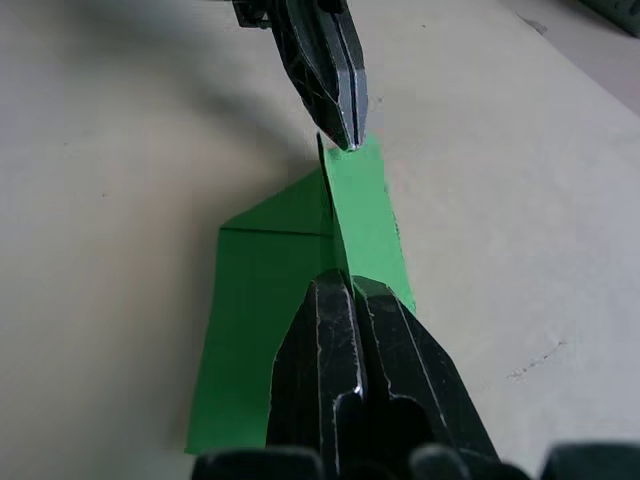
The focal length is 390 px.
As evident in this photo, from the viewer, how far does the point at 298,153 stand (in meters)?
0.165

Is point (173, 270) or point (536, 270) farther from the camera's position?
point (536, 270)

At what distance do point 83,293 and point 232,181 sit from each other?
0.063 meters

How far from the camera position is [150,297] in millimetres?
116

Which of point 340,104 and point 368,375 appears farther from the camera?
point 340,104

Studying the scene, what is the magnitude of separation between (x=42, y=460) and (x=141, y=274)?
0.169 ft

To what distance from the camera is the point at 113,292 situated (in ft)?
0.377

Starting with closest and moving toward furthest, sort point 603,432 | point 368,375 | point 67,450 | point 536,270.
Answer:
1. point 368,375
2. point 67,450
3. point 603,432
4. point 536,270

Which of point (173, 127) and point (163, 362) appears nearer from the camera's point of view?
point (163, 362)

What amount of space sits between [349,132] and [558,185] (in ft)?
0.341

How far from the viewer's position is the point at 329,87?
149 millimetres

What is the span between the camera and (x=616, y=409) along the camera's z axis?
0.126 m

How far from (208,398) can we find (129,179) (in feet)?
0.274

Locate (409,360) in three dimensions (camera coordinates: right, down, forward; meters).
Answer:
(0.015, 0.020, 0.064)

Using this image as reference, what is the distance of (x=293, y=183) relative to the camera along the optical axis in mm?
154

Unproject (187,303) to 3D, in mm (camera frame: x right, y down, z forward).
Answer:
(-40, 20, 117)

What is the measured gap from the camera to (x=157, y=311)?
0.374ft

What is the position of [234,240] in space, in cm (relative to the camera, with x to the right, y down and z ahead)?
(-3.0, 0.1, 13.7)

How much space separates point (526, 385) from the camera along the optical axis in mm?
127

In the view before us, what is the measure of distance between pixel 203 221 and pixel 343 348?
8.9 centimetres

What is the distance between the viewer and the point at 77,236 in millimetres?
124

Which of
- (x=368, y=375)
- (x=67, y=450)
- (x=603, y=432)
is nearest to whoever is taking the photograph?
(x=368, y=375)

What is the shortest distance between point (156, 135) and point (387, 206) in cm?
9.7
